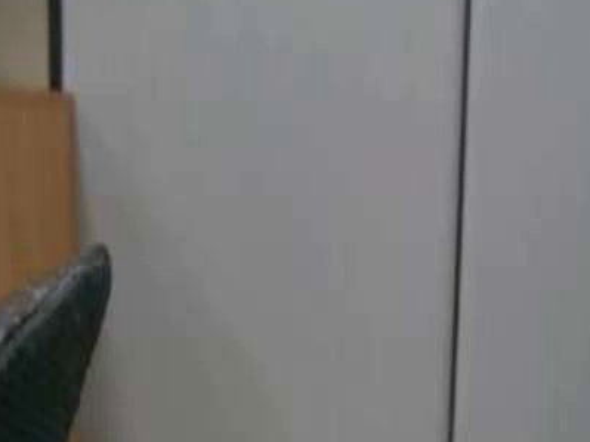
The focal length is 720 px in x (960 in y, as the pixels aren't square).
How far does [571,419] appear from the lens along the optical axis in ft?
3.087

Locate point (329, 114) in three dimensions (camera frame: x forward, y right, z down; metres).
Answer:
(0.961, 0.046, -0.106)

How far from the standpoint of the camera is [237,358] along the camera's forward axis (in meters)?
1.032

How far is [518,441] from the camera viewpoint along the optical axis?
0.963 meters

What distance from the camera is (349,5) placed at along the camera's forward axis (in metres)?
0.937

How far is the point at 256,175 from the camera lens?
992 millimetres

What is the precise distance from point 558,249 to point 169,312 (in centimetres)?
54.2

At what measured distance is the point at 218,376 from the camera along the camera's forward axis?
41.00 inches

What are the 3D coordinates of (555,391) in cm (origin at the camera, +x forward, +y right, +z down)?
(94.1, 35.3, 17.3)

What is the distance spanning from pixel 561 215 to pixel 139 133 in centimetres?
57.4

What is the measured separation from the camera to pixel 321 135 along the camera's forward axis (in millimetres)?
967

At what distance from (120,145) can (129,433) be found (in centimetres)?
31.9

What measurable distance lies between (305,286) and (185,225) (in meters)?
0.179

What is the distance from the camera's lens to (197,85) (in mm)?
992

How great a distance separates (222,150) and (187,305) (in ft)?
0.575

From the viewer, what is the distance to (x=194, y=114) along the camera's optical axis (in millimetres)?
998

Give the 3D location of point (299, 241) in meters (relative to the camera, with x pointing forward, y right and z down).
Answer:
(0.992, 0.007, 0.022)

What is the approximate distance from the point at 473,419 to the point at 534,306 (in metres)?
0.146
